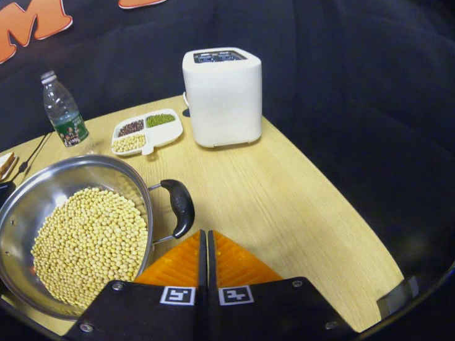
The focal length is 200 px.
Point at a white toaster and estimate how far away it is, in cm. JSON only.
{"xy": [220, 69], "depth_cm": 25.5}
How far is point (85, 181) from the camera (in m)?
0.258
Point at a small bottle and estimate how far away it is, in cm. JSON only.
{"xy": [61, 109], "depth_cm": 28.1}
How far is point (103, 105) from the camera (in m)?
0.637
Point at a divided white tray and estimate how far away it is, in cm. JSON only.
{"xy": [163, 133], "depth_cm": 38.5}
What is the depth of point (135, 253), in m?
0.171
